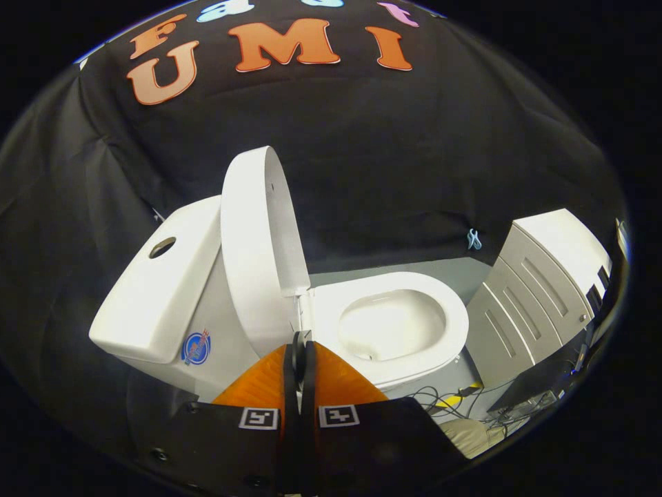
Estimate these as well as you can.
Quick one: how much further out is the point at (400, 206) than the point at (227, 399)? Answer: about 100.0cm
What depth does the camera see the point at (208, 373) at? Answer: about 20.9cm
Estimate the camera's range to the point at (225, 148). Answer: about 73.4cm
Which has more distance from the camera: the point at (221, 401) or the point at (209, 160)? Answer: the point at (209, 160)
